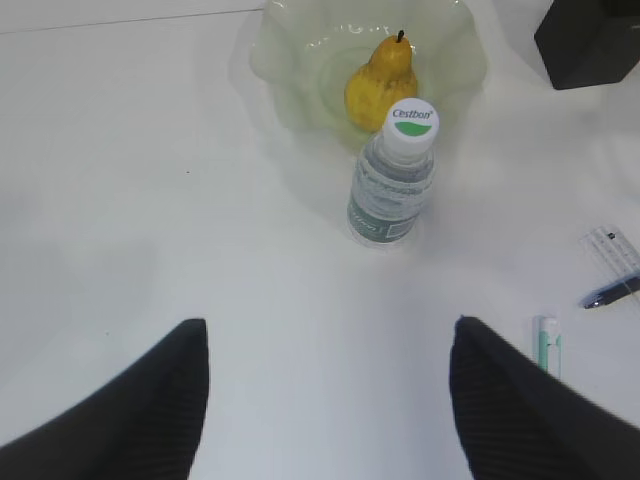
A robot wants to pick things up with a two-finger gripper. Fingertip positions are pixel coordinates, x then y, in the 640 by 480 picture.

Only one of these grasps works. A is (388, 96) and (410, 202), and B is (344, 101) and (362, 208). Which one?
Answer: A

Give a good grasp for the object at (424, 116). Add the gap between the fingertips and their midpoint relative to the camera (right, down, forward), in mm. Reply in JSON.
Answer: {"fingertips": [[355, 141], [443, 166]], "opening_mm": 58, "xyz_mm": [50, -45, 316]}

